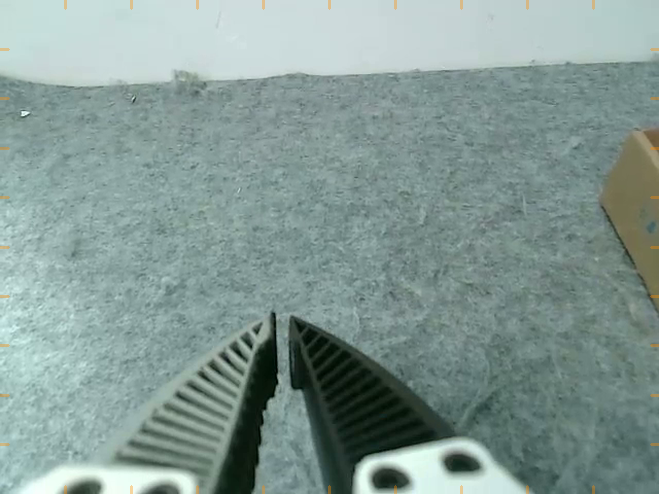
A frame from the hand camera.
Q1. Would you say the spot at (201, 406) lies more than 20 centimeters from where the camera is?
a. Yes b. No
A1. b

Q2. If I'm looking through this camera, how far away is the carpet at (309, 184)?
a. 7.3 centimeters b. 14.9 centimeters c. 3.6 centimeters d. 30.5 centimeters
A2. d

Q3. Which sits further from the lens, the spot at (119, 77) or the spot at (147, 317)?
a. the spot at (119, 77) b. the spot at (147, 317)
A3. a

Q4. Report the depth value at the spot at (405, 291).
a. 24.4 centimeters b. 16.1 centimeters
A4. a

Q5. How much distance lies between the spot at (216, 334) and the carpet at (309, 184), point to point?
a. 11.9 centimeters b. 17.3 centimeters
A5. a

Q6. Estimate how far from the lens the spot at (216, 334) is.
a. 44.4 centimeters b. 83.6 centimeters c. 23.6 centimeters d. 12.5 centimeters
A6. c

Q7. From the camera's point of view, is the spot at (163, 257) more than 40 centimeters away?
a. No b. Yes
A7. a

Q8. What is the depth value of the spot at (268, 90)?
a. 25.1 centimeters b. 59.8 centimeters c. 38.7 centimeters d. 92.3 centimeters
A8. c

